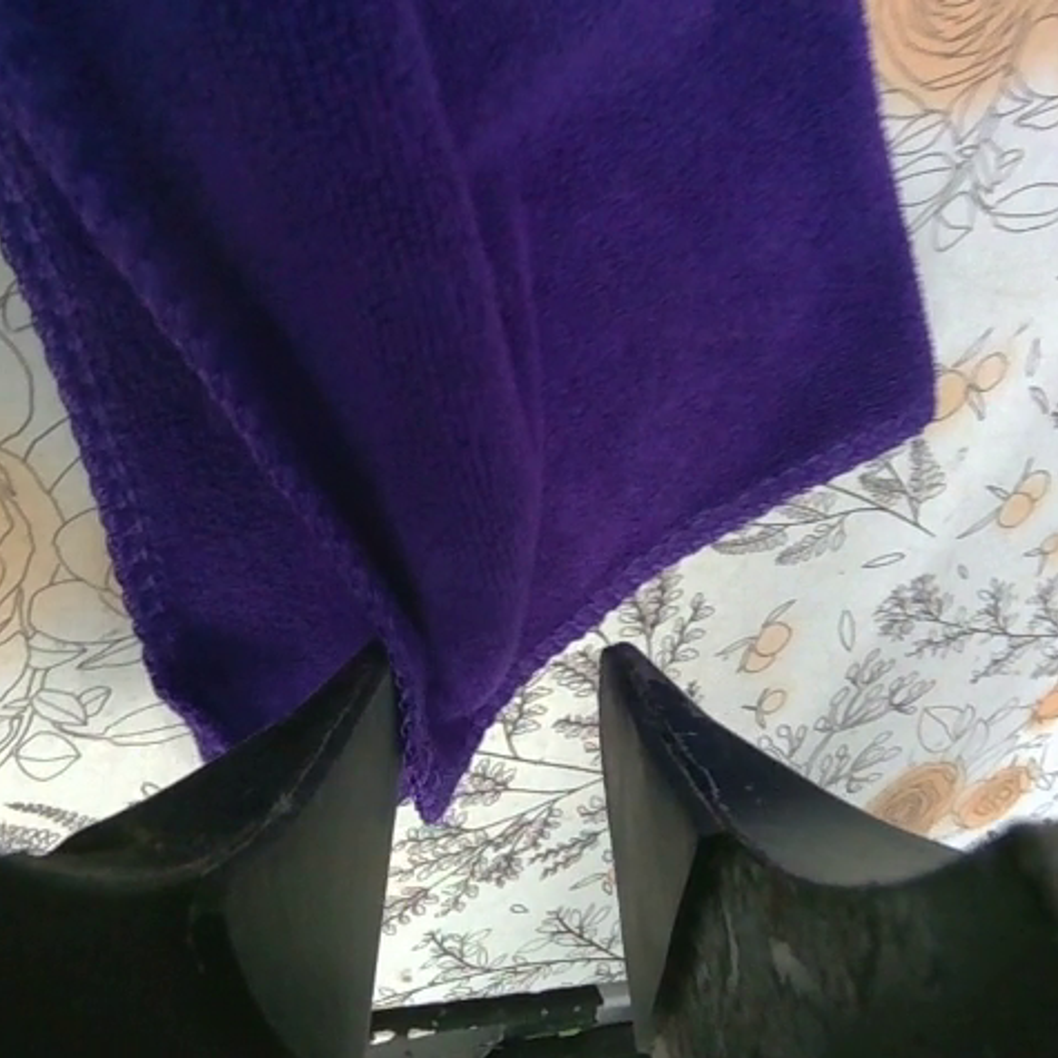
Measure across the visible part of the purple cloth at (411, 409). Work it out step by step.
Real size: about 12.8 cm
Edges: (70, 409), (927, 409)
Apparent size = 927 - 70 = 857 px
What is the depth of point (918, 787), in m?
0.27
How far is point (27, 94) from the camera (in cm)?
9.7
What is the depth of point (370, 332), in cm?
11.7
